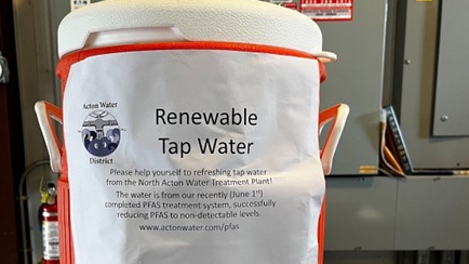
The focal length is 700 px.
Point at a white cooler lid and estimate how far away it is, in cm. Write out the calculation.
Pixel: (189, 23)
Edges: (62, 21), (319, 29)
Apparent span = √((319 - 62)² + (29 - 21)²) = 257 px
Physical span ≈ 25.7 cm
Distance = focal length × physical span / apparent span = 700 × 25.7 / 257 = 70.0 cm
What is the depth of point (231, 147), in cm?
70.6
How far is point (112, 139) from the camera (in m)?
0.710
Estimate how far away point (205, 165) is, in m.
0.704
